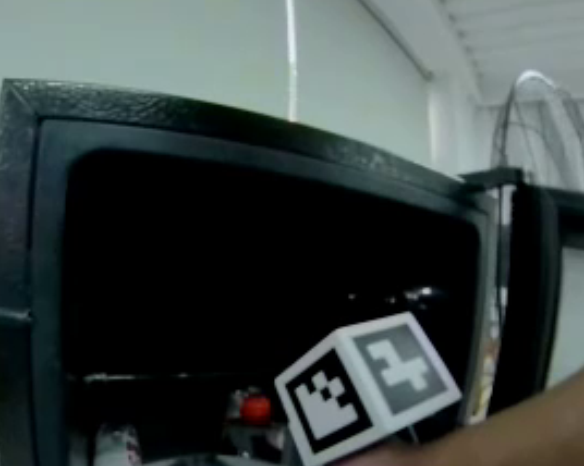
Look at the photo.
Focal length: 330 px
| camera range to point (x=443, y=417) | 0.286 m |
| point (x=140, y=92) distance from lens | 0.151 m |
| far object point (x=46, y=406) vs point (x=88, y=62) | point (x=88, y=62) |
